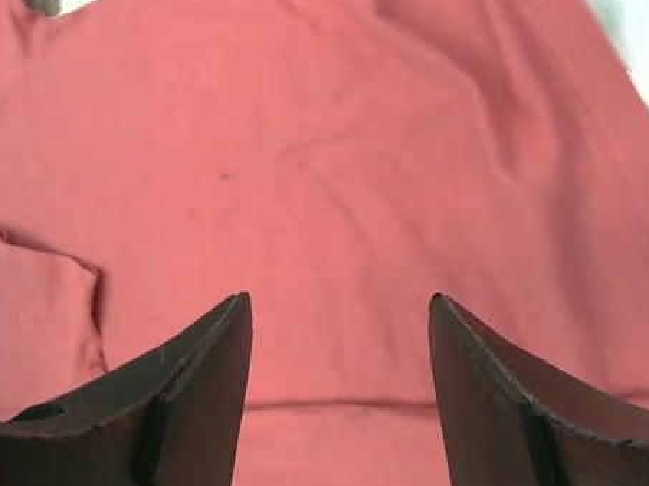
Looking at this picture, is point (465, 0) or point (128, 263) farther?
point (128, 263)

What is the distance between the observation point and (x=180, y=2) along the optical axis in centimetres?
34.2

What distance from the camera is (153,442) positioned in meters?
0.07

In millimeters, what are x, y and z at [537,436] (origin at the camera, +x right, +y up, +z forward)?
(25, -23, 66)

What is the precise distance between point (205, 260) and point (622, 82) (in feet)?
0.83

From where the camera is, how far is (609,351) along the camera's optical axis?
26.1 centimetres

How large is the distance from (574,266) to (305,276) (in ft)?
0.48

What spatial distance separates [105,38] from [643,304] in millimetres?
352

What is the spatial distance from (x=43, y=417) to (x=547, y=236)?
24.3 cm

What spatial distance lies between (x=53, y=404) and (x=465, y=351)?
0.07 meters

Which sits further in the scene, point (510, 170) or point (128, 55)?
point (128, 55)

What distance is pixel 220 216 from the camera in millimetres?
351

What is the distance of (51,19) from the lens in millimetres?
392

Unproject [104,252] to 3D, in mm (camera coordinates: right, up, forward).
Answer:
(-154, -7, 400)

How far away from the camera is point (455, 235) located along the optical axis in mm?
287

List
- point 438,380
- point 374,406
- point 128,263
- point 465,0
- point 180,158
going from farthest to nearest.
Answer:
point 128,263 > point 180,158 > point 374,406 > point 465,0 > point 438,380

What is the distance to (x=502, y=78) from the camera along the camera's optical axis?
266mm

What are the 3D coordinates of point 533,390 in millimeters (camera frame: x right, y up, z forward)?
(31, -22, 83)

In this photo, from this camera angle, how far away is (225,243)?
0.35 metres

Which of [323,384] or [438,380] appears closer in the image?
[438,380]

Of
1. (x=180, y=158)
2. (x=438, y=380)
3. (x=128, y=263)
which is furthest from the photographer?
(x=128, y=263)

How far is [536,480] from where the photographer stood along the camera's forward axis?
0.07 meters

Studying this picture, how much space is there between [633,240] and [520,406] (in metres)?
0.21
